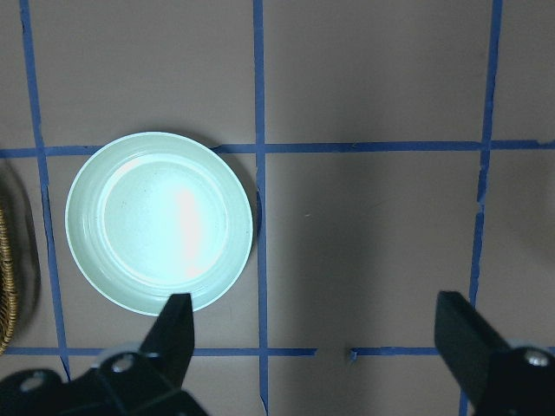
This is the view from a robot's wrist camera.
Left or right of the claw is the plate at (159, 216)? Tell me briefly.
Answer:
Left, as far as I can tell.
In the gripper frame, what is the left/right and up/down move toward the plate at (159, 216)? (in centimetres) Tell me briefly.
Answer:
Move 15 centimetres to the left and 3 centimetres down.
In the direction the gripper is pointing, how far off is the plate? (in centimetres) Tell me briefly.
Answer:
That'd be 28 centimetres.
